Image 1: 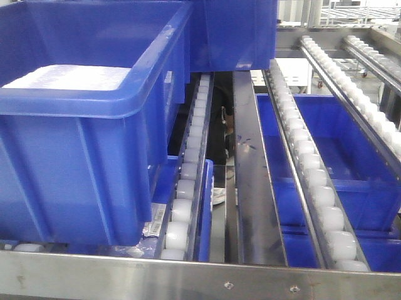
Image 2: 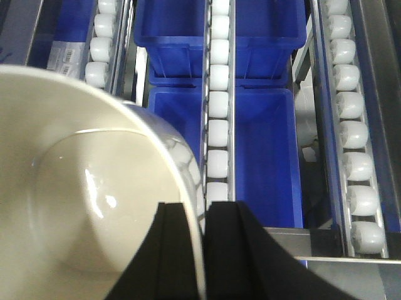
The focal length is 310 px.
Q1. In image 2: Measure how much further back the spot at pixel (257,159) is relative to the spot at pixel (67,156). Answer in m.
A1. 0.690

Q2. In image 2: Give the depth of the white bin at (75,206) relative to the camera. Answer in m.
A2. 0.178

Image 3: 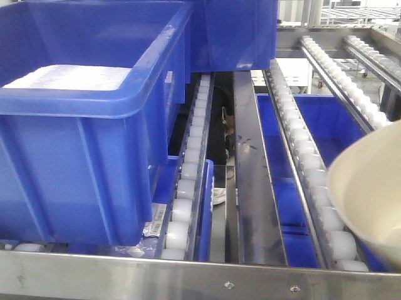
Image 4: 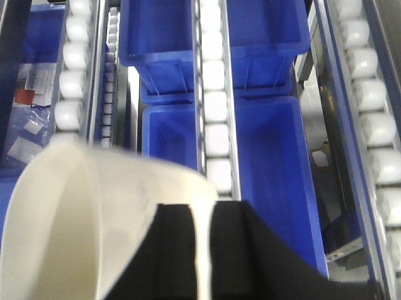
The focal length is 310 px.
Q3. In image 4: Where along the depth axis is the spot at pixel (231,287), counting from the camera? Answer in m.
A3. 0.074

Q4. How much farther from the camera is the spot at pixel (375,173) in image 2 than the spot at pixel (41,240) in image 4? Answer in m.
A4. 0.124

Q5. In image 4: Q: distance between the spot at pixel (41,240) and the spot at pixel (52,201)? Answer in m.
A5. 0.026

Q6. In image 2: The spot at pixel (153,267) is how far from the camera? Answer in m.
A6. 0.076

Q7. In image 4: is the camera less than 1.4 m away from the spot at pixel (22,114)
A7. Yes.

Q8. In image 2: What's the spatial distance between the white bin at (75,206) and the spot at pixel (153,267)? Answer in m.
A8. 0.118

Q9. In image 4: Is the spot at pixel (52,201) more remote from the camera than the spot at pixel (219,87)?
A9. No.

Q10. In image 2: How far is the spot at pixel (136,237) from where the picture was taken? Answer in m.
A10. 0.174

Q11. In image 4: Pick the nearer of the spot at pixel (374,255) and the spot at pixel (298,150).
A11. spot at pixel (374,255)

